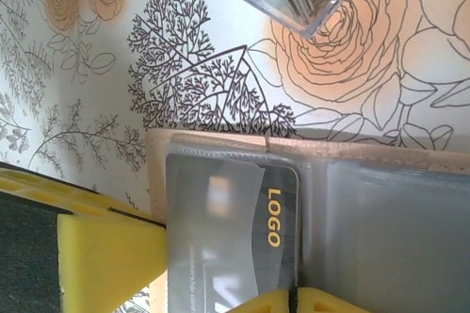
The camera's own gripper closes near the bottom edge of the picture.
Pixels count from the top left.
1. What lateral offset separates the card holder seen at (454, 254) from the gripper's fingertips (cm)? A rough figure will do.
3 to the right
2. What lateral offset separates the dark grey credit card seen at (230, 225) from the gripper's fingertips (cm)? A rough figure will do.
2 to the left
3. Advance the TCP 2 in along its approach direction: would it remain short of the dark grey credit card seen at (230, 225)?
No
